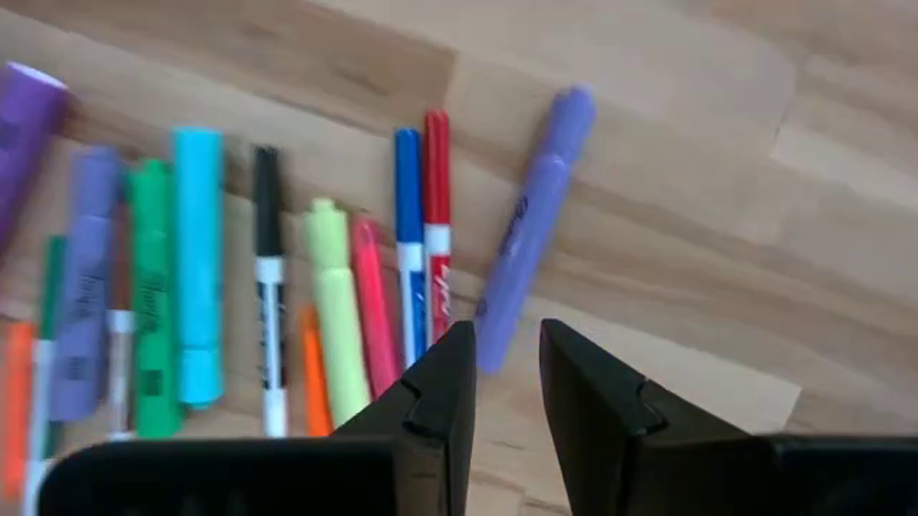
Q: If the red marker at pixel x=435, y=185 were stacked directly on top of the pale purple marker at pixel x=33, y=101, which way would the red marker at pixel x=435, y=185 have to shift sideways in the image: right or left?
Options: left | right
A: left
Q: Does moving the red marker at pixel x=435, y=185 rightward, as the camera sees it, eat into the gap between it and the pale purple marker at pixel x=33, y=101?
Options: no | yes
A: no
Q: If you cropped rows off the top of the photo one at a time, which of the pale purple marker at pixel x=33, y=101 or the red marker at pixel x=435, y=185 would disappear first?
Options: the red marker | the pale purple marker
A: the pale purple marker
